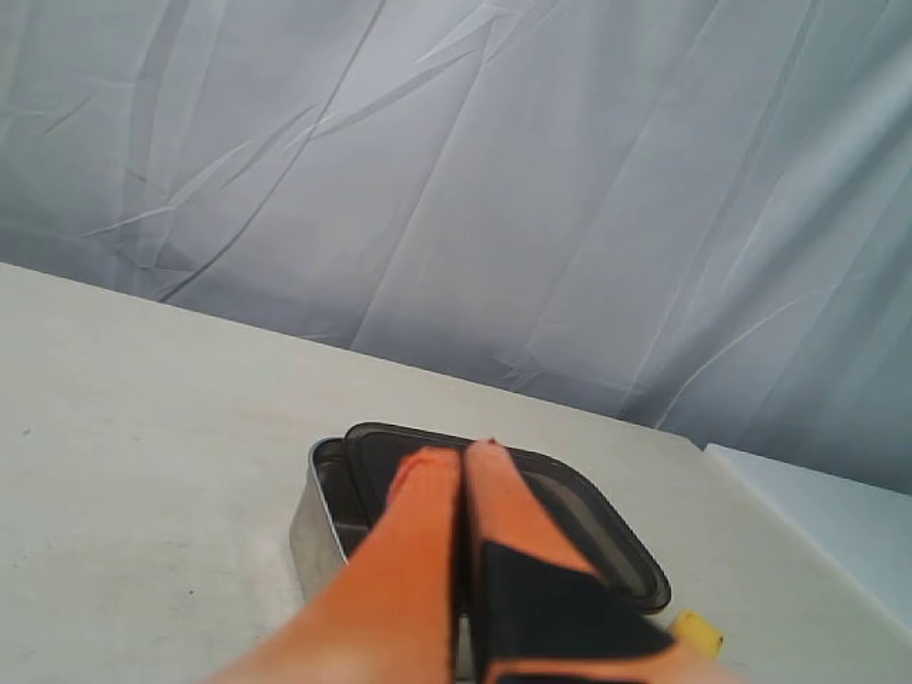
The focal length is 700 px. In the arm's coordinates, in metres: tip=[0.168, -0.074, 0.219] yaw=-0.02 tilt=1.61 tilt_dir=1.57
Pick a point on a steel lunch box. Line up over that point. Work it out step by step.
Steel lunch box: pixel (315, 529)
Where the gripper would land: below the image
Offset right in the image ≈ 0.018 m
Offset up in the image ≈ 0.244 m
Image right, in the arm's axes = (cos(yaw), sin(yaw)) = (cos(-0.02), sin(-0.02)) = (1.000, -0.020)
Image up, in the arm's axes = (-sin(yaw), cos(yaw)) = (0.020, 1.000)
Move = offset right * image right + offset up * image up = 0.018 * (1.000, -0.020) + 0.244 * (0.020, 1.000) = (0.023, 0.244) m
New position = tip + move = (0.168, -0.074) + (0.023, 0.244) = (0.191, 0.170) m
Distance to move = sqrt(0.023^2 + 0.244^2) = 0.245 m
Lined up already (within 0.02 m)? 0.245 >= 0.02, so no
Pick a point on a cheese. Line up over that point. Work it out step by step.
Cheese: pixel (697, 627)
Where the gripper would land: below the image
Offset right in the image ≈ 0.290 m
Offset up in the image ≈ 0.295 m
Image right, in the arm's axes = (cos(yaw), sin(yaw)) = (cos(-0.02), sin(-0.02)) = (1.000, -0.020)
Image up, in the arm's axes = (-sin(yaw), cos(yaw)) = (0.020, 1.000)
Move = offset right * image right + offset up * image up = 0.290 * (1.000, -0.020) + 0.295 * (0.020, 1.000) = (0.296, 0.289) m
New position = tip + move = (0.168, -0.074) + (0.296, 0.289) = (0.464, 0.215) m
Distance to move = sqrt(0.296^2 + 0.289^2) = 0.414 m
Lined up already (within 0.02 m)? 0.414 >= 0.02, so no
